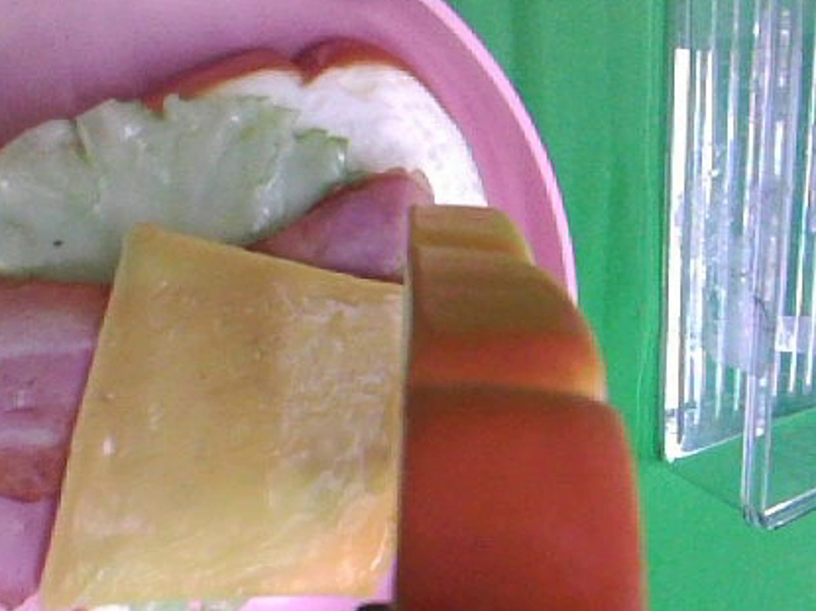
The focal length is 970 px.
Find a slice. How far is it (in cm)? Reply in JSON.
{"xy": [234, 458], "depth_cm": 21.8}
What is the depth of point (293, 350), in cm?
21.8
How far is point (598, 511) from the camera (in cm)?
7.3
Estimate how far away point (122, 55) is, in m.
0.21
